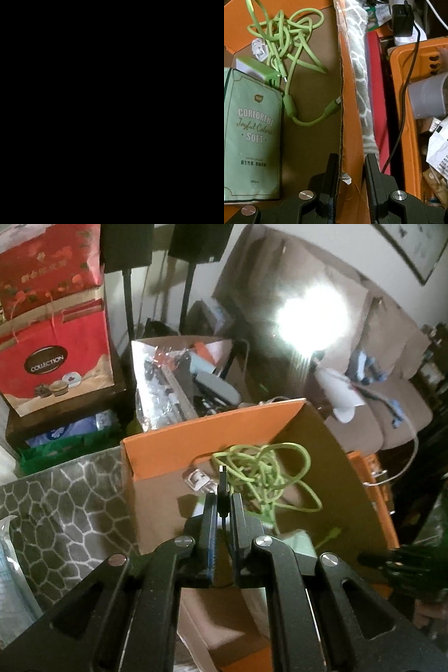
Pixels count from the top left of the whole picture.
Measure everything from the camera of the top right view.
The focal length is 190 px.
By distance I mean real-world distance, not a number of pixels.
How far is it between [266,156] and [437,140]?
0.196 meters

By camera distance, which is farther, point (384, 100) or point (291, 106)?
point (384, 100)

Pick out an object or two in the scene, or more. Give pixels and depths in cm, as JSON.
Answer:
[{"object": "green tissue pack", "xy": [235, 133], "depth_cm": 14.8}]

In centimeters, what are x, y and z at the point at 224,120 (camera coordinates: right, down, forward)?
(-9.5, 0.7, 14.2)

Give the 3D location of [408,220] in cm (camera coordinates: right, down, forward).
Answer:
(2.7, 4.2, 6.1)

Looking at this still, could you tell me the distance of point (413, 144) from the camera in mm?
218

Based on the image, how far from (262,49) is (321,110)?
15.9 centimetres

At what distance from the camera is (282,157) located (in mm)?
202

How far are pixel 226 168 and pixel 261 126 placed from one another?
0.189ft

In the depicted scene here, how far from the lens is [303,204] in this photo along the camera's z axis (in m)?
0.074

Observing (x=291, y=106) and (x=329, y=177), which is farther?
(x=291, y=106)

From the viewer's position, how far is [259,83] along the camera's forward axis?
18.5 cm

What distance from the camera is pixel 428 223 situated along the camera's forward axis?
0.058 metres

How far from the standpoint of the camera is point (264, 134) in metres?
0.178

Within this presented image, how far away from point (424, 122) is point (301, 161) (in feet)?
0.550

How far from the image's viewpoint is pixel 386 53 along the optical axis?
0.408 m

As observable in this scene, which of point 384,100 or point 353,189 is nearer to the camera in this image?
point 353,189

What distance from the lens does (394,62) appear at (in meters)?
0.255
